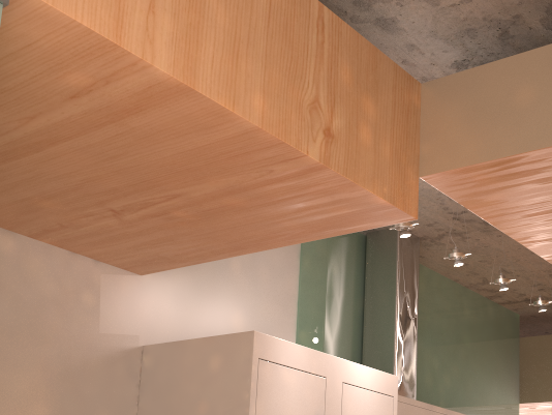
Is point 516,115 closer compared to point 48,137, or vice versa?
point 48,137

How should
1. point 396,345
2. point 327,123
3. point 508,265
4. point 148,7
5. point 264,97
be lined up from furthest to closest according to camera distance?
point 508,265 → point 396,345 → point 327,123 → point 264,97 → point 148,7

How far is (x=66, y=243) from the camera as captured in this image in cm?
411

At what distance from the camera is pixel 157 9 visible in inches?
104

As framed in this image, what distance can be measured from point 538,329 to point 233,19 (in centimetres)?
617

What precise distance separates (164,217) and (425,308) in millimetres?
3312

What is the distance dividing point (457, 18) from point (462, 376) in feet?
12.5

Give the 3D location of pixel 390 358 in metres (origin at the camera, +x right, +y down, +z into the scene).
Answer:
(0.72, 0.94, 5.63)

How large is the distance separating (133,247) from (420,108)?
54.8 inches

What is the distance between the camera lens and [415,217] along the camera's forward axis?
3.54m

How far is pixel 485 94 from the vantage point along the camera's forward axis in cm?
354

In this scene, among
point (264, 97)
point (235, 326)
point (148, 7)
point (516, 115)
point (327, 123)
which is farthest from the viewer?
point (235, 326)

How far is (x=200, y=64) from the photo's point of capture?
2728mm

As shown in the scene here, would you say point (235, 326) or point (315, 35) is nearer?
point (315, 35)

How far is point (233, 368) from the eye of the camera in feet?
13.1

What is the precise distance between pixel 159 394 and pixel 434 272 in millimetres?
3073

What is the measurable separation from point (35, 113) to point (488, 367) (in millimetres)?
5176

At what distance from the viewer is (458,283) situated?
7020 mm

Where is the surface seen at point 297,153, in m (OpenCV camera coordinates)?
(0.07, -0.17, 3.06)

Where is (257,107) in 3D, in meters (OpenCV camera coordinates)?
(-0.05, -0.30, 2.90)

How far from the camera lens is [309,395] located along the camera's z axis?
166 inches

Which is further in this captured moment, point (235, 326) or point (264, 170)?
point (235, 326)

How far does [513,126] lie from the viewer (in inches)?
134
